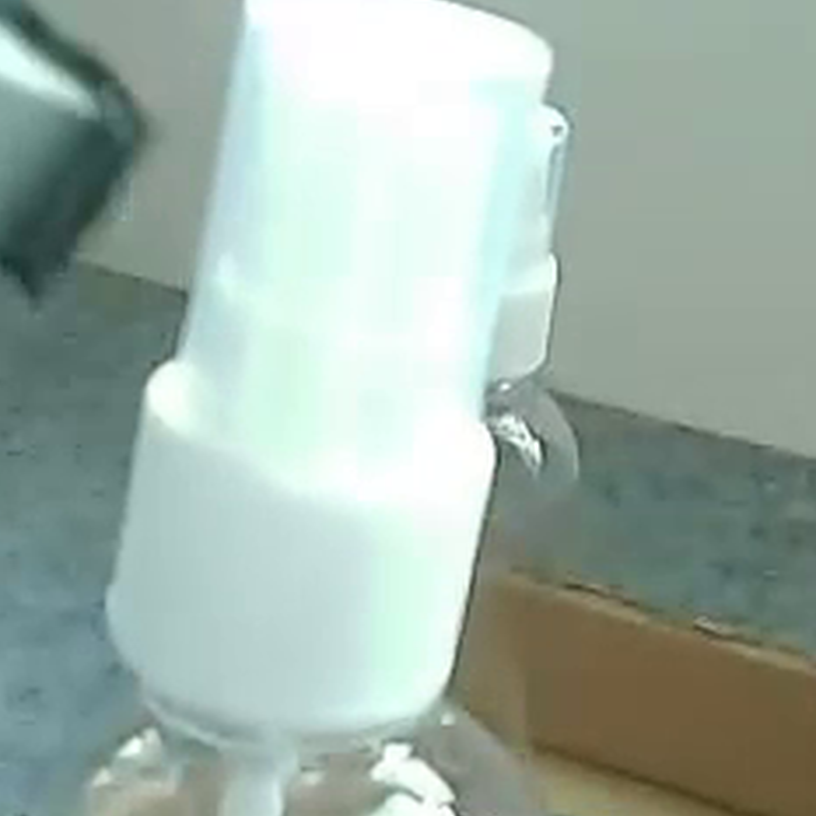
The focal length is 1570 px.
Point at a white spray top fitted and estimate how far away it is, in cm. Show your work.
Position in the image: (313, 467)
Edge pixels: (184, 338), (480, 392)
Span in pixels = √((480 − 184)² + (392 − 338)²) = 301 px
True span ≈ 1.7 cm
Distance from the camera = focal length × true span ÷ span in pixels = 1570 × 1.7 ÷ 301 = 8.9 cm
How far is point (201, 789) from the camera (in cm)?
9.9
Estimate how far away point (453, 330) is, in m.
0.086
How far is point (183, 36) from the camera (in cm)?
49.5
